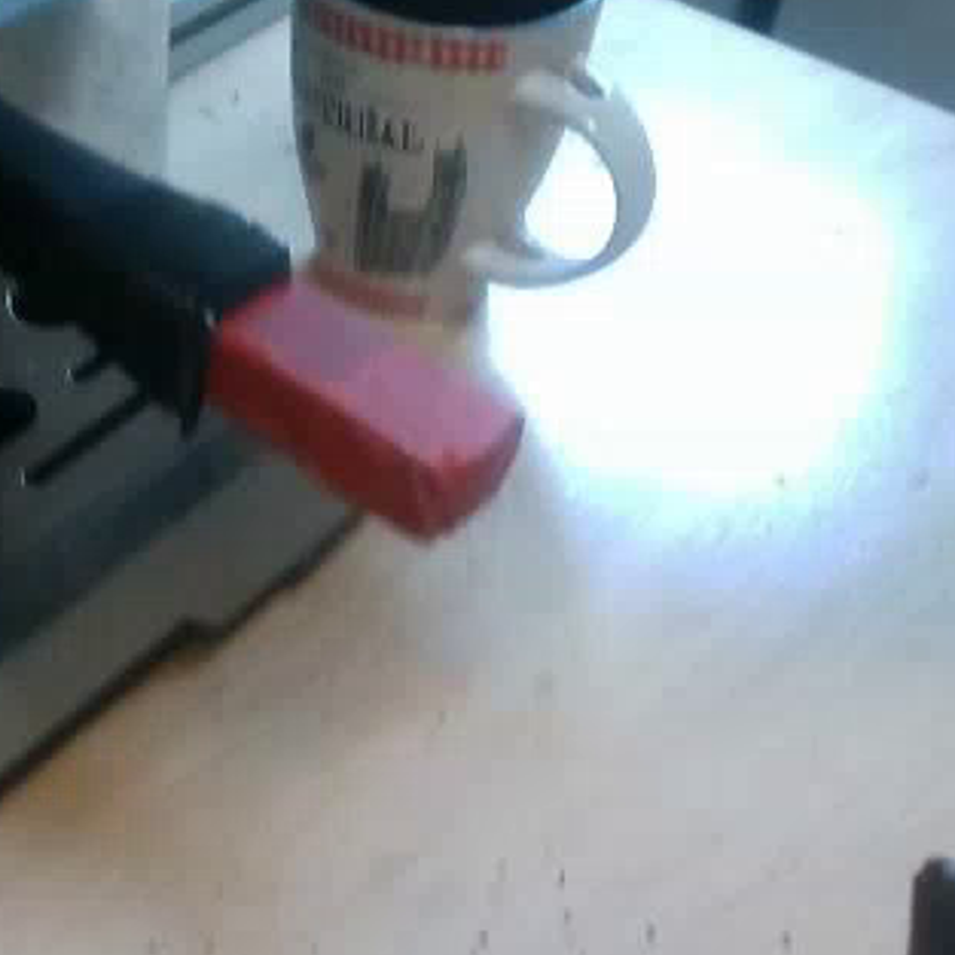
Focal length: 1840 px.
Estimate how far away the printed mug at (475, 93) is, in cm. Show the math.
True size ≈ 7.9 cm
Opposite edges: (295, 123), (593, 75)
Size in the image = √((593 − 295)² + (123 − 75)²) = 302 px
Distance = focal length × true size ÷ size in the image = 1840 × 7.9 ÷ 302 = 48.1 cm
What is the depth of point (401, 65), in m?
0.457
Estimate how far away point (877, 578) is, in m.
0.470
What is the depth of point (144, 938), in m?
0.377
